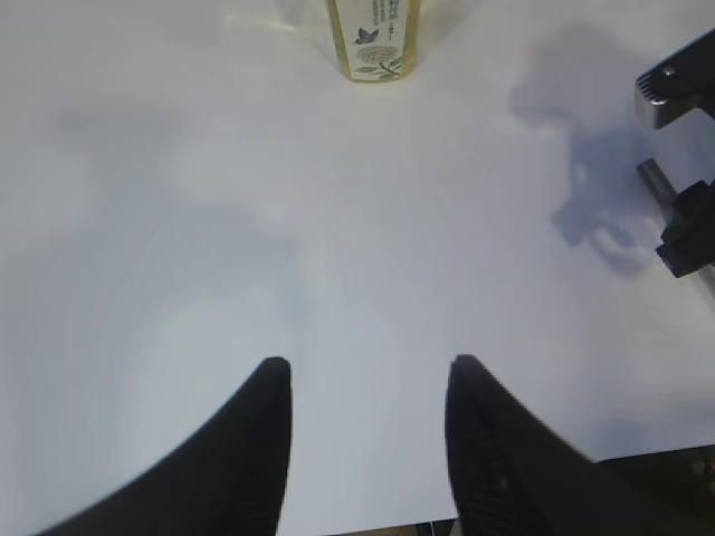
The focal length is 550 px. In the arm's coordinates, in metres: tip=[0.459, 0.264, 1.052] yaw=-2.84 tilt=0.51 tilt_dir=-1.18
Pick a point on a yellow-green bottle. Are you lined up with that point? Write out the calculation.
Yellow-green bottle: pixel (373, 30)
Spot straight below the gripper: (383, 347)
Offset right in the picture ≈ -0.005 m
Offset up in the picture ≈ 0.203 m
Picture right, in the arm's axes = (cos(yaw), sin(yaw)) = (cos(-2.84), sin(-2.84)) = (-0.955, -0.297)
Picture up, in the arm's axes = (-sin(yaw), cos(yaw)) = (0.297, -0.955)
Move = offset right × picture right + offset up × picture up = -0.005 × (-0.955, -0.297) + 0.203 × (0.297, -0.955) = (0.065, -0.192) m
New position = tip + move = (0.459, 0.264) + (0.065, -0.192) = (0.524, 0.072) m
Length of the move = √(0.065² + (-0.192)²) = 0.203 m
Lined up (within 0.02 m)? 0.203 ≥ 0.02, so no
